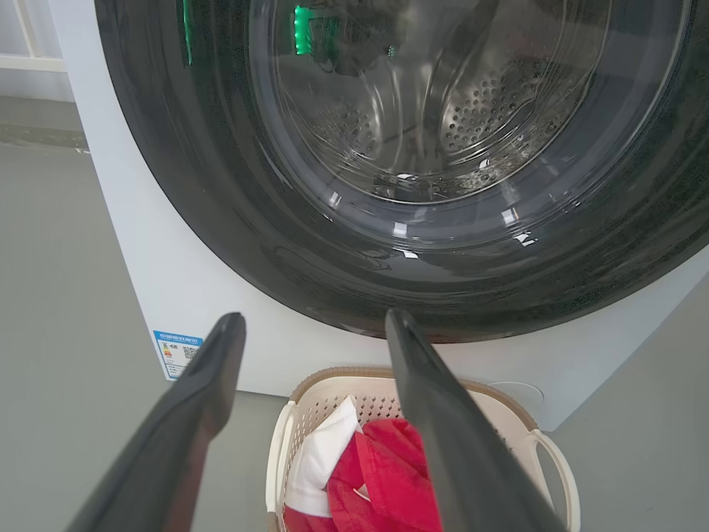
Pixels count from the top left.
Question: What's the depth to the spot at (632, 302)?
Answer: That's 14.5 in.

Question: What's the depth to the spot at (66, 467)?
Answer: That's 15.9 in.

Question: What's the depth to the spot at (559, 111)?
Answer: That's 12.7 in.

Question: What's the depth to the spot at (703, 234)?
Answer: That's 11.8 in.

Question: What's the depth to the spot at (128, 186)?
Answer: That's 13.0 in.

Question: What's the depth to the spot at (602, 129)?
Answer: That's 12.5 in.

